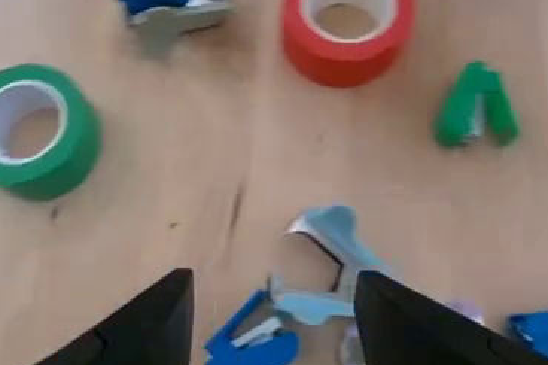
> Should I tell a person facing the camera to turn to their left from the red tape @ (347, 17) to find the blue stapler remover @ (252, 338)?
No.
> If a caption for this image read 'the red tape @ (347, 17) is on the left, the blue stapler remover @ (252, 338) is on the right', would the caption contain an error?
Yes.
